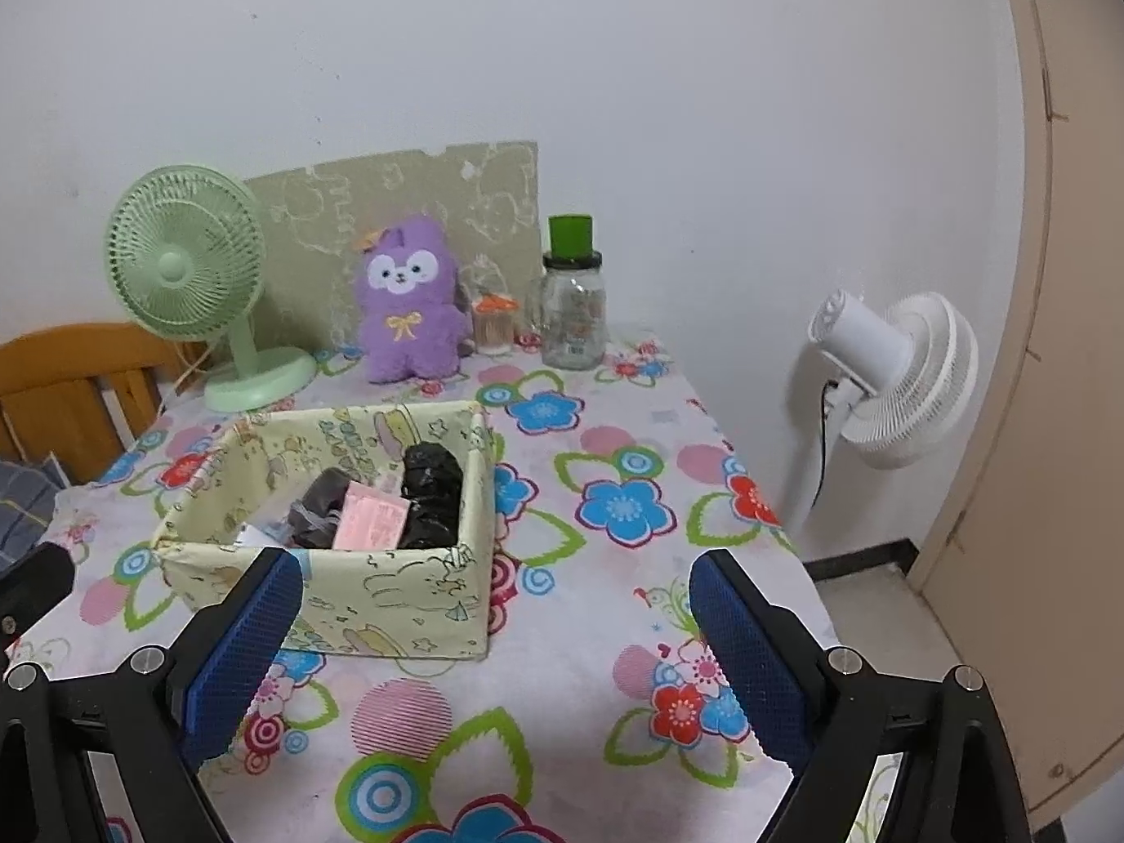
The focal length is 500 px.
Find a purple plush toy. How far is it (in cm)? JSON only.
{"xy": [409, 332], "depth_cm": 60.3}
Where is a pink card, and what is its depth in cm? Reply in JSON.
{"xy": [373, 516], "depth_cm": 29.4}
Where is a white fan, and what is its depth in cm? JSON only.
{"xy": [908, 365], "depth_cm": 53.8}
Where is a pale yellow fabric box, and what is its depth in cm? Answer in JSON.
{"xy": [386, 604], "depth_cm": 24.7}
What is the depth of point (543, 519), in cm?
39.2
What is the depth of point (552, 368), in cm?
63.0
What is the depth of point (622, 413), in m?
0.523
